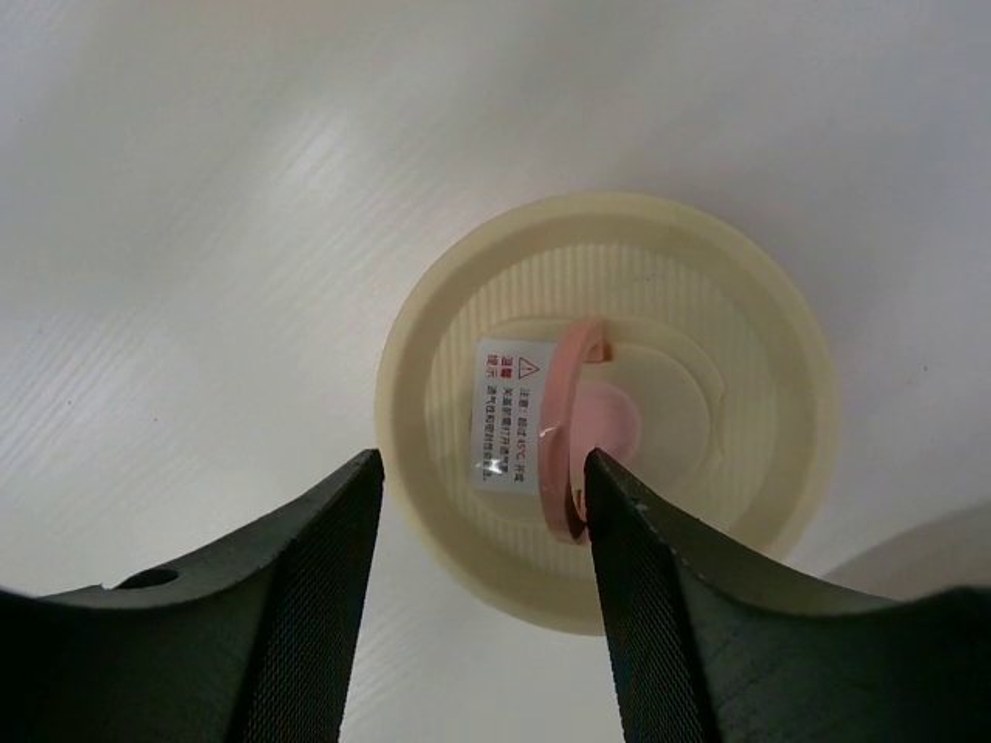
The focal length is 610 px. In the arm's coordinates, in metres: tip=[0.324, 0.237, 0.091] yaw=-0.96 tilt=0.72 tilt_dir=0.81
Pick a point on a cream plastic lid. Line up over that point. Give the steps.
Cream plastic lid: pixel (720, 359)
Going straight down, the gripper lands at: (483, 453)
Offset right in the image ≈ 0.057 m
Offset up in the image ≈ 0.025 m
Image right, in the arm's axes = (cos(yaw), sin(yaw)) = (cos(-0.96), sin(-0.96)) = (0.574, -0.819)
Image up, in the arm's axes = (-sin(yaw), cos(yaw)) = (0.819, 0.574)
Move = offset right * image right + offset up * image up = 0.057 * (0.574, -0.819) + 0.025 * (0.819, 0.574) = (0.053, -0.032) m
Goal = tip + move = (0.324, 0.237) + (0.053, -0.032) = (0.377, 0.205) m
Length of the move = sqrt(0.053^2 + (-0.032)^2) = 0.062 m
Lined up before moving (within 0.02 m)? 0.062 >= 0.02, so no
